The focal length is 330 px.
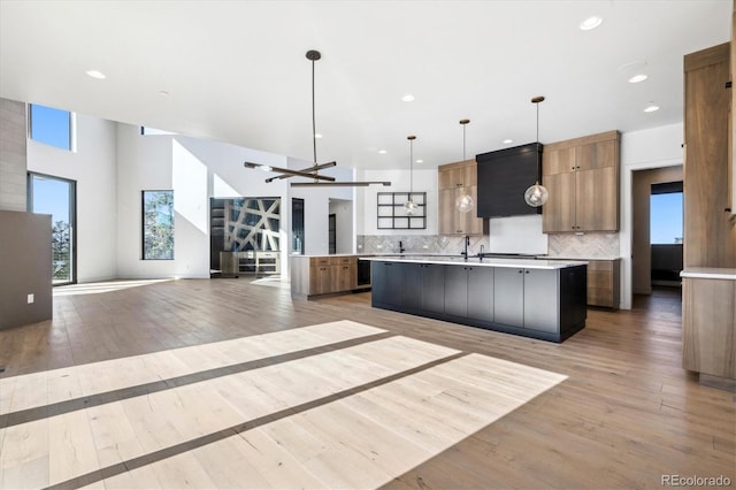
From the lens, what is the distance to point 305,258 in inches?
269

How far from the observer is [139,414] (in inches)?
84.9

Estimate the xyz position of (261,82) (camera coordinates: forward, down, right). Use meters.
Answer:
(4.02, -1.96, -1.28)

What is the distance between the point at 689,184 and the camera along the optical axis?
3207mm

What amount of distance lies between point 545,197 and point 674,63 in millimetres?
1808

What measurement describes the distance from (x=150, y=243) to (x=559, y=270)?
10784mm

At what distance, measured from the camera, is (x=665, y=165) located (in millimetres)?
5508

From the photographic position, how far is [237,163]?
10.2m

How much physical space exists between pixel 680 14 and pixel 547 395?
3.31m

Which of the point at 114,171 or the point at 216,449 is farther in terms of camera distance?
the point at 114,171

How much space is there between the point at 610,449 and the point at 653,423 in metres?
0.51

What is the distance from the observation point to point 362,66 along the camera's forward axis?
12.0 ft

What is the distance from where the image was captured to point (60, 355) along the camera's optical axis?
10.8ft

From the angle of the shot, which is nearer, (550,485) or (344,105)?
(550,485)

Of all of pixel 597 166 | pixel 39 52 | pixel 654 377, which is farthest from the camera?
pixel 597 166

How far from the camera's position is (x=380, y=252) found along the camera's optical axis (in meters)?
8.65

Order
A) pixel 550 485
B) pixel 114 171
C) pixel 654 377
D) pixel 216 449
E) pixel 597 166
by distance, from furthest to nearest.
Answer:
pixel 114 171 → pixel 597 166 → pixel 654 377 → pixel 216 449 → pixel 550 485

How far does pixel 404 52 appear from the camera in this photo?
337cm

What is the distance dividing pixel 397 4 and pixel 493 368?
3.15 m

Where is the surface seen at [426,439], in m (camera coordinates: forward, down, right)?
(1.86, 1.09, 0.32)

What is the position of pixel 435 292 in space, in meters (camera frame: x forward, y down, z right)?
(4.85, 0.69, 0.98)

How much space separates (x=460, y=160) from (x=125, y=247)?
9801mm

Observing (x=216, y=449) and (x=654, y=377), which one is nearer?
(x=216, y=449)
